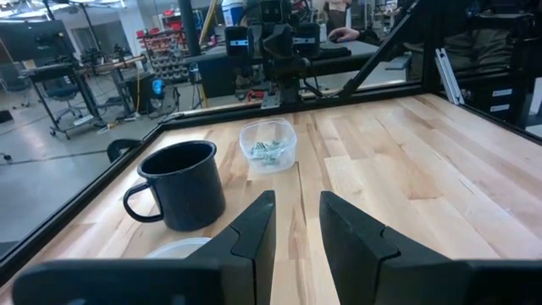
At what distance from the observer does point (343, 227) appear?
0.259ft

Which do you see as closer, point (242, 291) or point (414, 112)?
point (242, 291)

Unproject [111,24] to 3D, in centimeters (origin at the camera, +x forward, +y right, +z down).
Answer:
(320.3, -191.3, -154.4)

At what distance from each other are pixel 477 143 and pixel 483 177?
0.242ft

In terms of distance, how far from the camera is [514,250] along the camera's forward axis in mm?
222

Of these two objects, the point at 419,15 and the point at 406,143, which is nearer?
the point at 406,143

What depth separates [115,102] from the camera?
10.703 ft

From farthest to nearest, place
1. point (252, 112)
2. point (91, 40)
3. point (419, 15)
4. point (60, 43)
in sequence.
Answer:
point (91, 40) → point (60, 43) → point (419, 15) → point (252, 112)

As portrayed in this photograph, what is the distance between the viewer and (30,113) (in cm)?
350.7

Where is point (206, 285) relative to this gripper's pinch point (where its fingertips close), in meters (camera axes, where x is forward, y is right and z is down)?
(-0.074, -0.019, -0.002)

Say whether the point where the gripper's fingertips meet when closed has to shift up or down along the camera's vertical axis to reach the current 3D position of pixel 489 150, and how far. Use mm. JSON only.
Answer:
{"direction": "up", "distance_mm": 25}

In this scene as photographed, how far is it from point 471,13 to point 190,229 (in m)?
1.001

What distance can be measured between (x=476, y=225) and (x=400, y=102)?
0.298 m

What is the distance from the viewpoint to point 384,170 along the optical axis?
0.336 m

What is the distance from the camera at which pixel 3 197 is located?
198.2cm

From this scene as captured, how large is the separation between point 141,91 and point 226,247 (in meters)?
3.406

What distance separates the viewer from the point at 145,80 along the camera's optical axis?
306.4cm

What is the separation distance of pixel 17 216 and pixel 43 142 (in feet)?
4.554

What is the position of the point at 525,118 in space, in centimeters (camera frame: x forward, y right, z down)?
(74.1, 68.8, -10.0)

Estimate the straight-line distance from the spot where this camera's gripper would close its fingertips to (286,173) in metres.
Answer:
0.256

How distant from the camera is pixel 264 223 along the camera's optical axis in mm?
77

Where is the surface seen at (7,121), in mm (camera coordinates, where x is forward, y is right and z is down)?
(3405, -3336, -419)

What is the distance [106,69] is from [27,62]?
0.649m

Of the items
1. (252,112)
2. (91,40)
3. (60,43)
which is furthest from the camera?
(91,40)

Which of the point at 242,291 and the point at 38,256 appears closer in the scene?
the point at 242,291

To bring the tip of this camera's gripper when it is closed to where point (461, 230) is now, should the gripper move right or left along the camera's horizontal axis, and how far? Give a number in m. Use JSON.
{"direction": "right", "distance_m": 0.159}

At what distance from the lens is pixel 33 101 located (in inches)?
139.49
